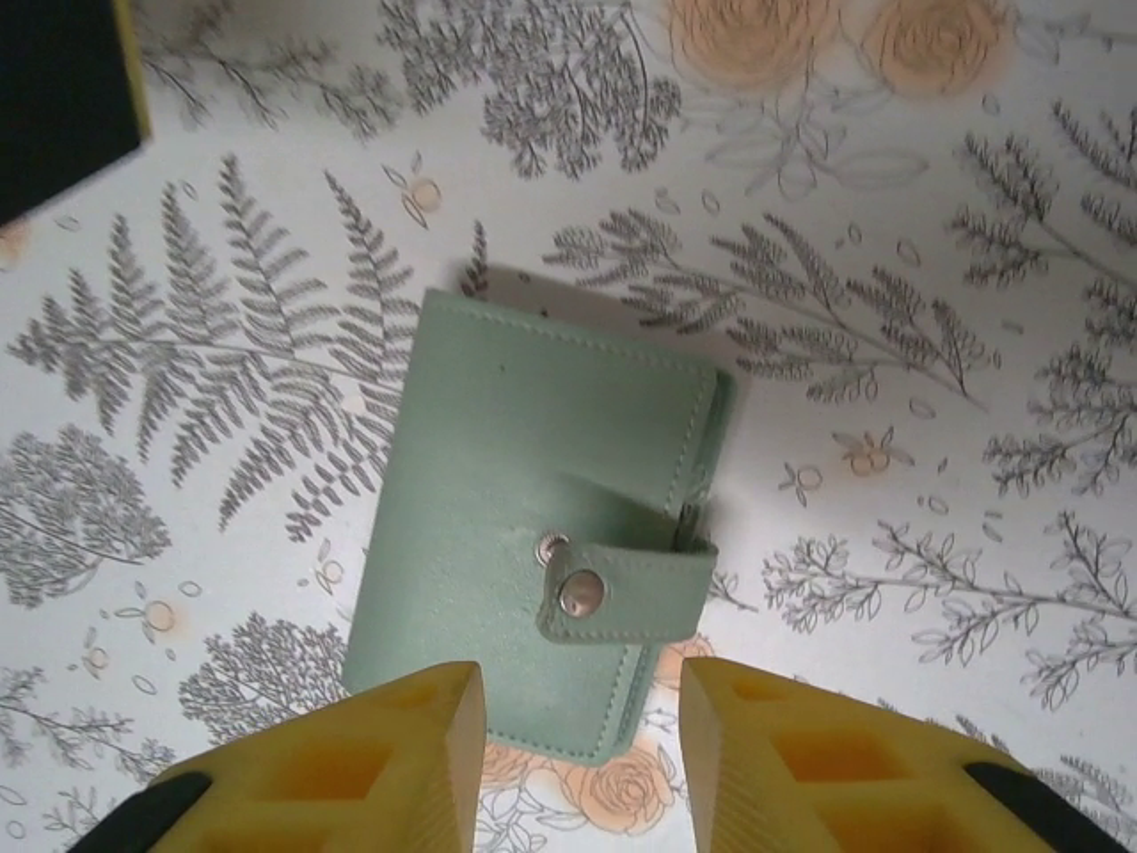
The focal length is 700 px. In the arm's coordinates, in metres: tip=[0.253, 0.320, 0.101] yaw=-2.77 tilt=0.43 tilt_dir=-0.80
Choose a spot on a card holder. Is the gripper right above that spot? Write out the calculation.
Card holder: at (526, 443)
Where the gripper would land: (621, 585)
Offset right in the picture ≈ -0.024 m
Offset up in the picture ≈ 0.029 m
Picture right, in the arm's axes = (cos(yaw), sin(yaw)) = (cos(-2.77), sin(-2.77)) = (-0.932, -0.363)
Picture up, in the arm's axes = (-sin(yaw), cos(yaw)) = (0.363, -0.932)
Move = offset right * picture right + offset up * picture up = -0.024 * (-0.932, -0.363) + 0.029 * (0.363, -0.932) = (0.033, -0.018) m
Goal = tip + move = (0.253, 0.320) + (0.033, -0.018) = (0.286, 0.302) m
Length of the move = sqrt(0.033^2 + (-0.018)^2) = 0.038 m
Lined up (within 0.02 m)? 0.038 >= 0.02, so no
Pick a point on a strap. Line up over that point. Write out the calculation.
Strap: at (649, 594)
Where the gripper would land: (621, 585)
Offset right in the picture ≈ 0.005 m
Offset up in the picture ≈ -0.003 m
Picture right, in the arm's axes = (cos(yaw), sin(yaw)) = (cos(-2.77), sin(-2.77)) = (-0.932, -0.363)
Picture up, in the arm's axes = (-sin(yaw), cos(yaw)) = (0.363, -0.932)
Move = offset right * picture right + offset up * picture up = 0.005 * (-0.932, -0.363) + (-0.003) * (0.363, -0.932) = (-0.006, 0.001) m
Goal = tip + move = (0.253, 0.320) + (-0.006, 0.001) = (0.247, 0.321) m
Length of the move = sqrt((-0.006)^2 + 0.001^2) = 0.006 m
Already lined up (within 0.02 m)? 0.006 < 0.02, so yes
